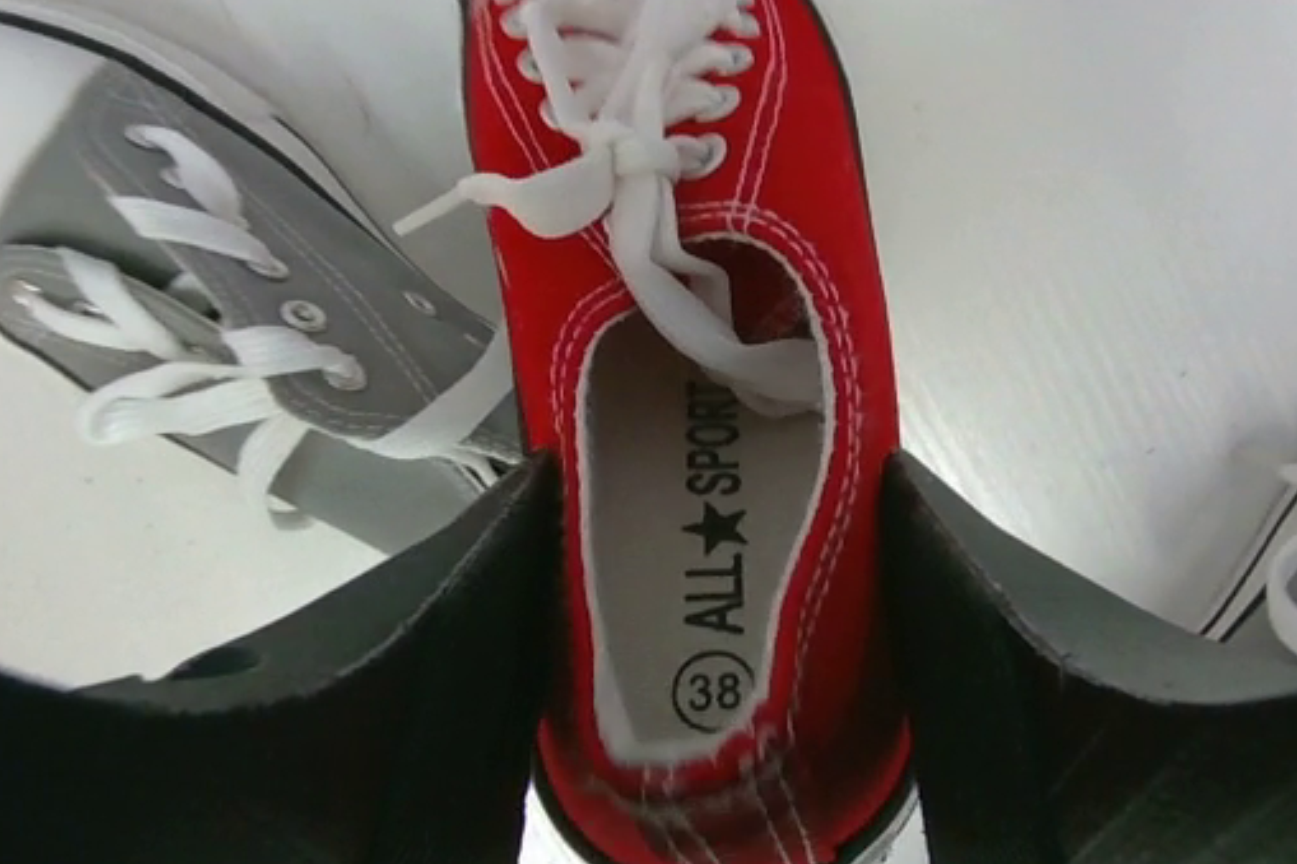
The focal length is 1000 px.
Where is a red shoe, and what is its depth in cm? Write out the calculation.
Location: (661, 113)
Edge pixels: (521, 398), (889, 338)
Size in the image = sqrt((889 - 521)^2 + (398 - 338)^2) = 373 px
True size ≈ 5.2 cm
Depth = focal length * true size / size in the image = 1000 * 5.2 / 373 = 13.9 cm
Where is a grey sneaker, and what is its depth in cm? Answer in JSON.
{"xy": [128, 215], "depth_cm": 21.1}
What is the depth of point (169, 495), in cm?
28.0
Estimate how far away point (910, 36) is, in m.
0.279
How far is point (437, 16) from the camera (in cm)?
27.7
